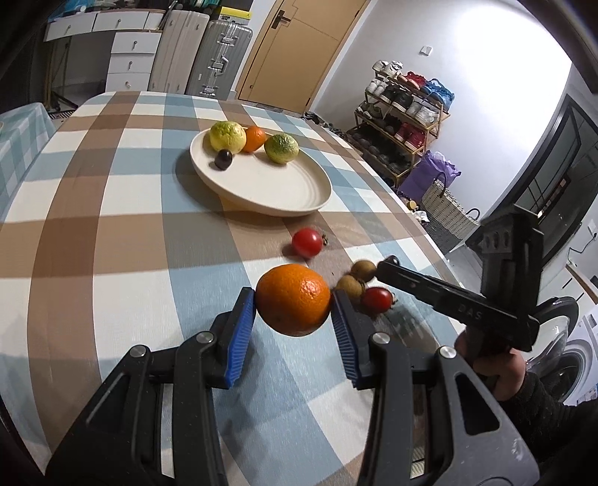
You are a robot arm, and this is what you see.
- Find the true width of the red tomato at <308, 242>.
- 3.0 centimeters
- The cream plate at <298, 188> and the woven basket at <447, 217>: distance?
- 102.7 centimeters
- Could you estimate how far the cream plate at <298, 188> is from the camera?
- 32.2 centimeters
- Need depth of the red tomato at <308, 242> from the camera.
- 22.1 centimeters
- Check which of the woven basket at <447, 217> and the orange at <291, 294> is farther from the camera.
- the woven basket
